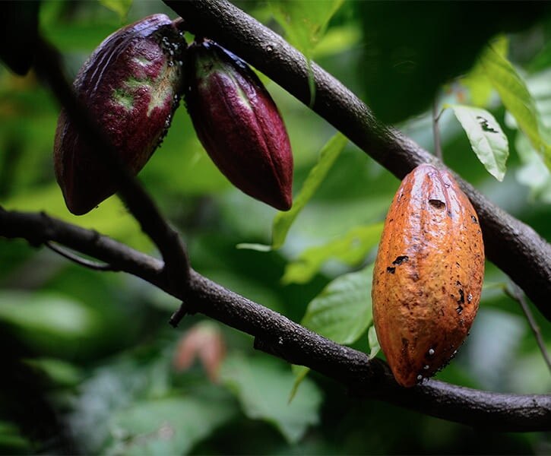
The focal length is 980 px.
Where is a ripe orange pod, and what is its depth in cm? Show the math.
Position in the image: (426, 273)
Edges: (413, 384), (437, 169)
Span in pixels = sqrt((437 - 413)^2 + (384 - 169)^2) = 216 px
True span ≈ 16.6 cm
Distance = focal length * true span / span in pixels = 980 * 16.6 / 216 = 75.3 cm
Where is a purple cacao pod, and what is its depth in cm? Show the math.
Position in the image: (121, 107)
Edges: (69, 209), (166, 16)
Span in pixels = sqrt((166 - 69)^2 + (209 - 16)^2) = 216 px
True span ≈ 17.1 cm
Distance = focal length * true span / span in pixels = 980 * 17.1 / 216 = 77.6 cm
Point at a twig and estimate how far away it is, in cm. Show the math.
Position in the image: (117, 169)
Edges: (37, 41), (188, 280)
Span in pixels = sqrt((188 - 37)^2 + (280 - 41)^2) = 283 px
True span ≈ 18.4 cm
Distance = focal length * true span / span in pixels = 980 * 18.4 / 283 = 63.7 cm
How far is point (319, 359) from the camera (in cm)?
78.3
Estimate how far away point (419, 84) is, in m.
0.54
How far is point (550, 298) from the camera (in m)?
0.91
